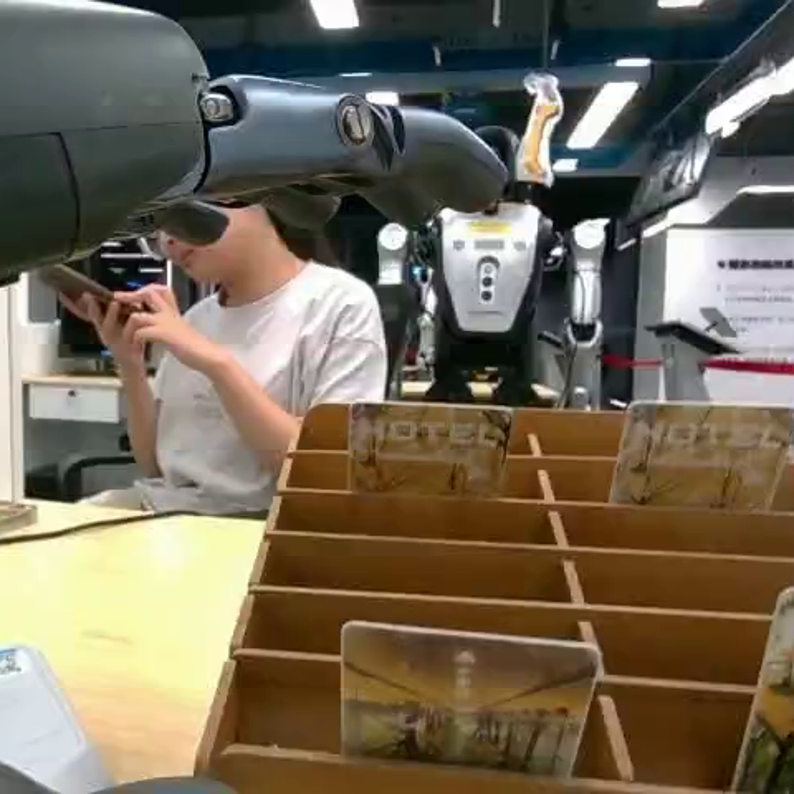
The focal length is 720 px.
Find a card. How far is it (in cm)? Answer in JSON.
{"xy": [700, 459], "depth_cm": 25.2}
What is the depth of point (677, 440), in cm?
25.0
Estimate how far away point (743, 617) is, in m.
0.208
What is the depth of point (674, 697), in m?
0.187
